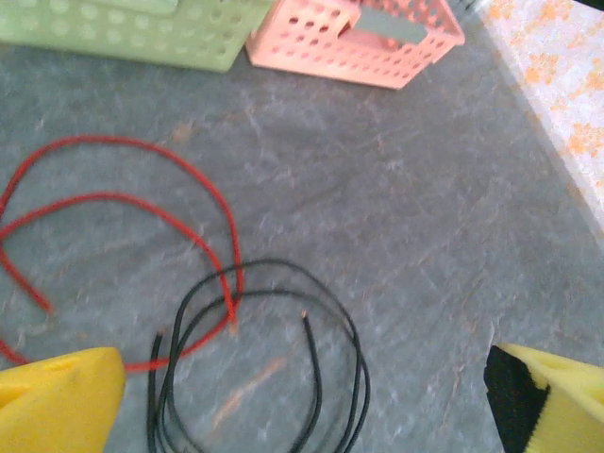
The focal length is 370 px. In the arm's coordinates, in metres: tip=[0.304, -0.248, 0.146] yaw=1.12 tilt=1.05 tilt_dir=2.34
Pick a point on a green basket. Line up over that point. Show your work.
Green basket: pixel (190, 33)
Where the gripper would land: (176, 398)
Gap right in the picture ~ -0.036 m (as if seen from straight overhead; perspective puts the point's pixel right of the landing spot)
Gap up in the picture ~ 0.223 m
Picture right, in the arm's axes = (cos(yaw), sin(yaw)) = (cos(1.12), sin(1.12)) = (0.436, 0.900)
Picture up, in the arm's axes = (-sin(yaw), cos(yaw)) = (-0.900, 0.436)
Move = gap right * picture right + gap up * picture up = -0.036 * (0.436, 0.900) + 0.223 * (-0.900, 0.436) = (-0.216, 0.065) m
Goal = tip + move = (0.304, -0.248) + (-0.216, 0.065) = (0.088, -0.183) m
Distance to move = sqrt((-0.216)**2 + 0.065**2) = 0.226 m
Lined up already (within 0.02 m)? 0.226 >= 0.02, so no
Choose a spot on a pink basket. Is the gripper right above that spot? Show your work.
Pink basket: pixel (307, 37)
Where the gripper would land: (176, 398)
Gap right in the picture ~ 0.050 m
Gap up in the picture ~ 0.265 m
Picture right, in the arm's axes = (cos(yaw), sin(yaw)) = (cos(1.12), sin(1.12)) = (0.436, 0.900)
Picture up, in the arm's axes = (-sin(yaw), cos(yaw)) = (-0.900, 0.436)
Move = gap right * picture right + gap up * picture up = 0.050 * (0.436, 0.900) + 0.265 * (-0.900, 0.436) = (-0.217, 0.161) m
Goal = tip + move = (0.304, -0.248) + (-0.217, 0.161) = (0.087, -0.087) m
Distance to move = sqrt((-0.217)**2 + 0.161**2) = 0.270 m
Lined up (within 0.02 m)? 0.270 >= 0.02, so no
